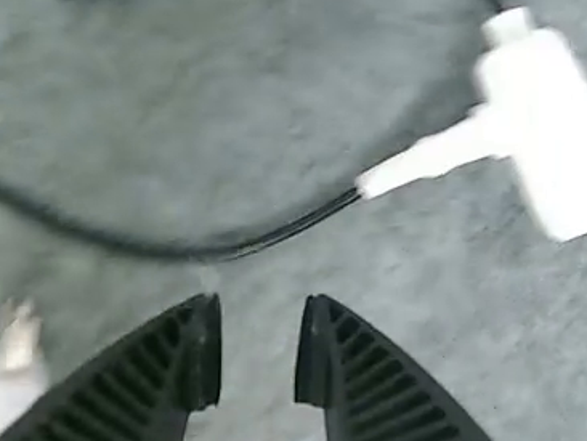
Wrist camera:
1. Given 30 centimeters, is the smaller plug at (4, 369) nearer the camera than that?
Yes
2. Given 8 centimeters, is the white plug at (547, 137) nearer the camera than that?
No
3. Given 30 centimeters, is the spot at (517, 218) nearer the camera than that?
Yes
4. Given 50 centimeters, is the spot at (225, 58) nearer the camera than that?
Yes
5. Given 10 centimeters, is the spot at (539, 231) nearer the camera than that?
No
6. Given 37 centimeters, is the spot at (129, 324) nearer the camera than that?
Yes
